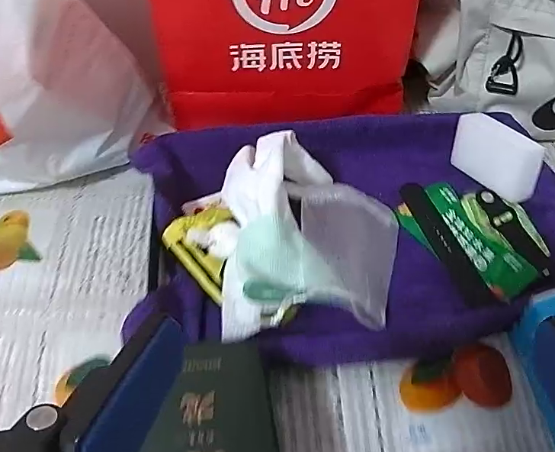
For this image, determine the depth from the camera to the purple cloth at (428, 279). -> 34.6 centimeters
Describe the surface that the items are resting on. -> White tablecloth with a fruit pattern
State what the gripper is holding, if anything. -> Nothing that can be seen
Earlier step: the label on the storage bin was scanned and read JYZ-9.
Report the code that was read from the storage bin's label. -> The storage bin's label read JYZ-9.
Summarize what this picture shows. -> A purple cloth shaped like a shallow tray holds a white cloth, a translucent pouch, a white block and green packets, with a red paper bag behind it and a dark green booklet in front, all on a fruit-patterned tablecloth.
